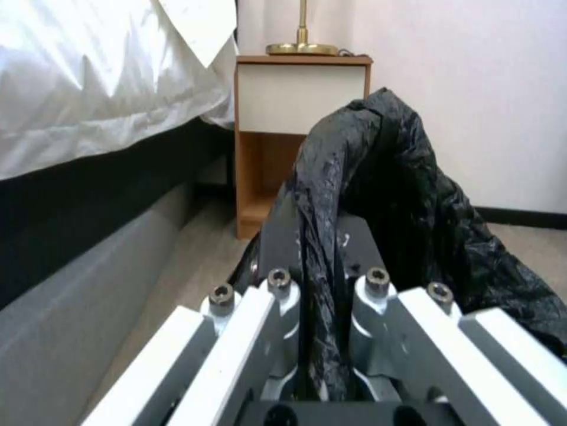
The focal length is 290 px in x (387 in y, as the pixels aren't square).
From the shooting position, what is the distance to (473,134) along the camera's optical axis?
3.404 feet

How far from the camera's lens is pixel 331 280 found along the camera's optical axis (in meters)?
0.10

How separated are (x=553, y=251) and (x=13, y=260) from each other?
136.8cm

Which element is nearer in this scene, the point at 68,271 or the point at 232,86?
the point at 68,271

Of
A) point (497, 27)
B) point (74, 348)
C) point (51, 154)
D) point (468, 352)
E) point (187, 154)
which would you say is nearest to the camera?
point (468, 352)

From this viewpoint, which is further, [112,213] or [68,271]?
[112,213]

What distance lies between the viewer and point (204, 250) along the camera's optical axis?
0.90 meters

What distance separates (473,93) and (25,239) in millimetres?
1244

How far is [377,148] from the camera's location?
168mm

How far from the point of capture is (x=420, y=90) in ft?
3.41

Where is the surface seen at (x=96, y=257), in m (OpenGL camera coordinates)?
(-0.317, -0.058, -0.491)

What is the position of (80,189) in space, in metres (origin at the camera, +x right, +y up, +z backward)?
(-0.314, 0.026, -0.447)

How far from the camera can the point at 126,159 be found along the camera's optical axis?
1.781 feet

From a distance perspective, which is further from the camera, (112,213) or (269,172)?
(269,172)

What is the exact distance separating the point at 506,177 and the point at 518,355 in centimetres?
126.4

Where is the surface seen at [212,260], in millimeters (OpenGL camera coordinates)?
(-202, -107, -851)

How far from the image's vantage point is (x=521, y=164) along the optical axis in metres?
1.03

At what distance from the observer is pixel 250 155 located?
1017mm

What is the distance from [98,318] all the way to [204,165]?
1.584ft

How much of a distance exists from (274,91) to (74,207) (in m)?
0.55

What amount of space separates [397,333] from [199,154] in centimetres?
83.8

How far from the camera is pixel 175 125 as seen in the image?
2.027 ft

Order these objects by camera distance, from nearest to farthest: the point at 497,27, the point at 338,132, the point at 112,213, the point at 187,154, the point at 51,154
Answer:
the point at 338,132
the point at 51,154
the point at 112,213
the point at 187,154
the point at 497,27
